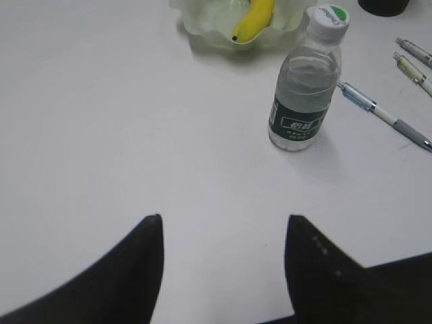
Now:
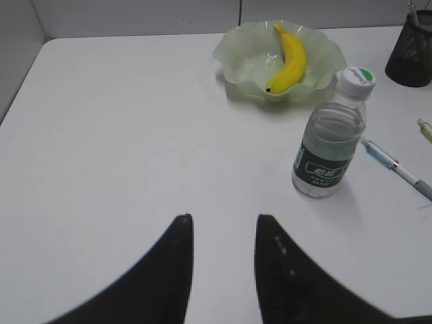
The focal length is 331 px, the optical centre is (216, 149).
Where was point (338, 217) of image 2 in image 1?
[318, 169]
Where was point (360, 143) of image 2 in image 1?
[336, 88]
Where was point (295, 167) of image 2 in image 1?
[271, 122]
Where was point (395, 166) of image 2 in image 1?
[373, 107]
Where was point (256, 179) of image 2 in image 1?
[231, 139]
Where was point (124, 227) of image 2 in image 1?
[96, 209]
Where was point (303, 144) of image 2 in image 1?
[276, 99]
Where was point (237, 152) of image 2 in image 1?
[208, 112]
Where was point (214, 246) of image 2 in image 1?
[194, 216]
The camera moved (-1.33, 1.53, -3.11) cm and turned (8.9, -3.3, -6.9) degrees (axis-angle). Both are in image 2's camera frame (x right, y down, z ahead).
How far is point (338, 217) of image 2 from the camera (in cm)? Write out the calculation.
Match in image 1: (318, 169)
Lens distortion: small
Corrected for the turn = (318, 169) rotated by (-8.9, 3.3, 6.9) degrees = (336, 236)
Disparity in y = 236 − 217 = 19 px
Pixels from centre = 236 − 149 = 87 px
Depth = (focal length × move down − pixels from centre × move ahead) ÷ disparity = (331 × 1.53 − 87 × (-3.11)) ÷ 19 = (506.43 − (-270.57)) ÷ 19 = 777 ÷ 19 = 40.9 cm
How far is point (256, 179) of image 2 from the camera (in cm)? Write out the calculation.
Match in image 1: (231, 139)
Lens distortion: small
Corrected for the turn = (231, 139) rotated by (-8.9, 3.3, 6.9) degrees = (248, 194)
Disparity in y = 194 − 179 = 15 px
Pixels from centre = 194 − 149 = 45 px
Depth = (focal length × move down − pixels from centre × move ahead) ÷ disparity = (331 × 1.53 − 45 × (-3.11)) ÷ 15 = (506.43 − (-139.95)) ÷ 15 = 646.38 ÷ 15 = 43.1 cm
